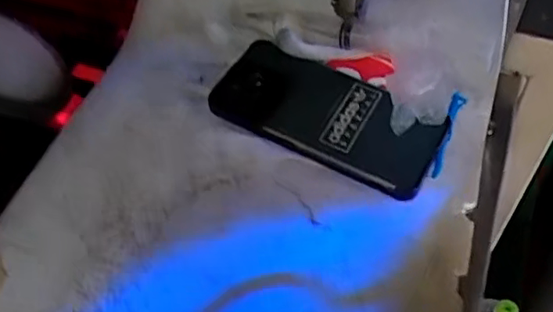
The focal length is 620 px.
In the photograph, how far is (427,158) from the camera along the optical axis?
428 millimetres

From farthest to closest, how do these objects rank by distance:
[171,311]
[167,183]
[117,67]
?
1. [117,67]
2. [167,183]
3. [171,311]

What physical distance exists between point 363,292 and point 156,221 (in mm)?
141

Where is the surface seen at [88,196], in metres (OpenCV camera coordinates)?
(-0.123, 0.026, 0.409)

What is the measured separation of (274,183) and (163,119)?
9.5cm

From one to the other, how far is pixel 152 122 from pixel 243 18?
123 mm

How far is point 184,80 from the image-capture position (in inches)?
18.71

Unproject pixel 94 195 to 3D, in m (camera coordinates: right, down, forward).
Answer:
(-0.120, 0.026, 0.410)

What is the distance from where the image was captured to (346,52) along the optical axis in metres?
0.47

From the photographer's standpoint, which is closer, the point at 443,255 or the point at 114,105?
the point at 443,255

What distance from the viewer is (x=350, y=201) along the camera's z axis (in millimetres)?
423

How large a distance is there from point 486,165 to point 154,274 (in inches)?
9.78

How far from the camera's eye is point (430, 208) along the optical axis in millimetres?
418

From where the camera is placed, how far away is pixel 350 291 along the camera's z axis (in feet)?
1.24

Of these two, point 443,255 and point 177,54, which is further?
point 177,54

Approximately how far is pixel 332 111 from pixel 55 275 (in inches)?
8.55

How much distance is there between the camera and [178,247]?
1.309ft

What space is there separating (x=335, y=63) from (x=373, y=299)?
0.19m

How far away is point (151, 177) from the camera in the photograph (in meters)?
0.42

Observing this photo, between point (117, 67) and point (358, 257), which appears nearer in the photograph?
point (358, 257)

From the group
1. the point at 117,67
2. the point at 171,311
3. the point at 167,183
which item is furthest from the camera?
the point at 117,67

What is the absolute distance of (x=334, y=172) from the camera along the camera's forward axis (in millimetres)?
429

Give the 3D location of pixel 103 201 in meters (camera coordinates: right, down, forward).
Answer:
(-0.114, 0.030, 0.409)
